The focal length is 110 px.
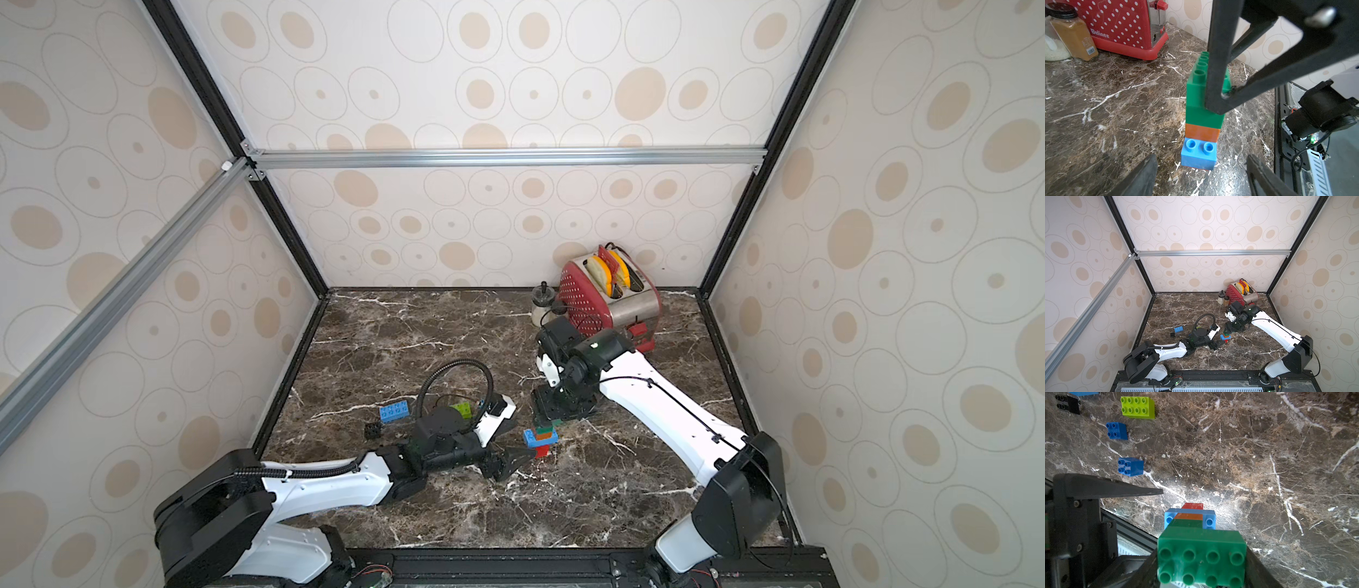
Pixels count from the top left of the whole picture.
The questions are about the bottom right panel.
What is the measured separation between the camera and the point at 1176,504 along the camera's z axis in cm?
28.0

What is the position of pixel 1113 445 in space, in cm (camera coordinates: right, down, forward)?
(-22.3, -10.4, 27.8)

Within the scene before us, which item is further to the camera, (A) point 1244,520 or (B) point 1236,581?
(A) point 1244,520

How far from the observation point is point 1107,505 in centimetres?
33.6

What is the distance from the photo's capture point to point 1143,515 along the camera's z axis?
31.4 centimetres

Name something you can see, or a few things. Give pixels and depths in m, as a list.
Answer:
- blue square brick [1117, 430]: 0.244 m
- lime green brick [1137, 408]: 0.217 m

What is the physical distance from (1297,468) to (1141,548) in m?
0.447

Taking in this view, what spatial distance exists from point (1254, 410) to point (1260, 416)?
1.6cm

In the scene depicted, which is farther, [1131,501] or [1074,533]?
[1131,501]

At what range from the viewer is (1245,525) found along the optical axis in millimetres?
254

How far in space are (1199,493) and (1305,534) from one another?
0.784ft

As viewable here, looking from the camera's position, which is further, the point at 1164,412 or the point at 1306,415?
the point at 1164,412

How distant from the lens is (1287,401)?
7.20 inches

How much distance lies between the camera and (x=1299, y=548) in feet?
0.788

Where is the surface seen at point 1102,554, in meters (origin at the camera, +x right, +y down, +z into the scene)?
(-0.128, 0.078, 0.141)

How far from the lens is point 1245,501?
9.47 inches

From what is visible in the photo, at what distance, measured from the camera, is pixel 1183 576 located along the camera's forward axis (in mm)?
75

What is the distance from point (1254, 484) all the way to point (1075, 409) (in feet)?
1.489
